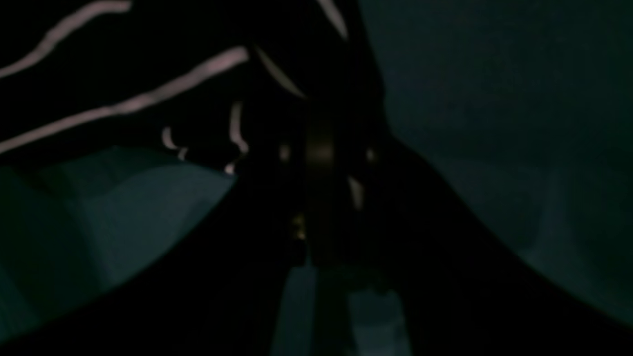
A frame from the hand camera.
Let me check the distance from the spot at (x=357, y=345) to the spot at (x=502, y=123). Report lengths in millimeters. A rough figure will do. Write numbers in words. Eighty-nine millimetres
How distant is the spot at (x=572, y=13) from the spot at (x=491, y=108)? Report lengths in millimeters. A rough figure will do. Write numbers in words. Twenty-nine millimetres
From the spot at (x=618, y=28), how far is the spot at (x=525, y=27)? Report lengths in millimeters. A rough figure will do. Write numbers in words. Twenty millimetres
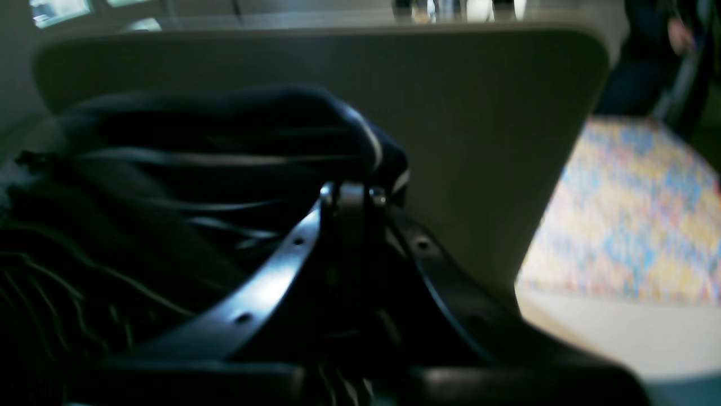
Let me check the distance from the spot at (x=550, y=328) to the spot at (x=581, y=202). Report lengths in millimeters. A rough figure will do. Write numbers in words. Three hundred seventy-one millimetres
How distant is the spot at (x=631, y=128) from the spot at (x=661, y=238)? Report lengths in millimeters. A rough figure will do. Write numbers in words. Five hundred thirty-eight millimetres
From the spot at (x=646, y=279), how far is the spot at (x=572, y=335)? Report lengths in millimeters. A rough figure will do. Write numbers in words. Two hundred twelve millimetres
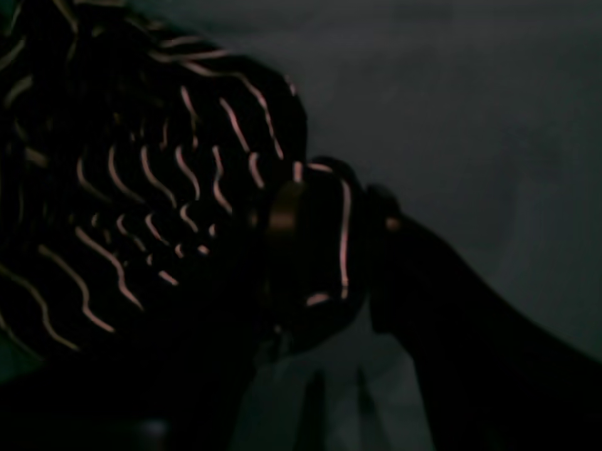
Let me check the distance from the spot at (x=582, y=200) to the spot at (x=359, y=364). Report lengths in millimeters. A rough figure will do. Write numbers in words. One hundred fifty-two millimetres
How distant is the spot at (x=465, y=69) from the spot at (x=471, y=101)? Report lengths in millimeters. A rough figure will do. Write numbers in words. Twenty-three millimetres
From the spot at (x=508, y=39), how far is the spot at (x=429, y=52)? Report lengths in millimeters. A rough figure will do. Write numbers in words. Forty-nine millimetres
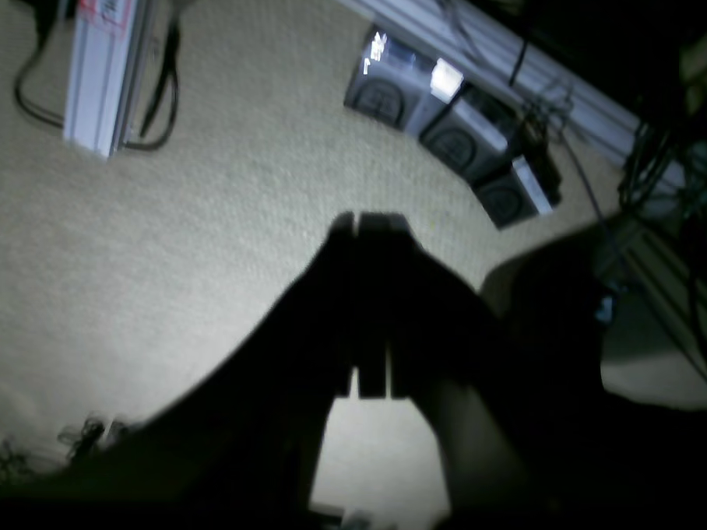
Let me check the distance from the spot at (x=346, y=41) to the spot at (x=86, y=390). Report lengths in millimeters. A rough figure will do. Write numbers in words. One thousand seventy-five millimetres
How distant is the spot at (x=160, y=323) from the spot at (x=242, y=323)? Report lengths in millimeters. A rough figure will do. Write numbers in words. One hundred eighty-four millimetres
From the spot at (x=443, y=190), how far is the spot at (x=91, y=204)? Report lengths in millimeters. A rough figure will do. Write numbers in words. Six hundred twenty-nine millimetres
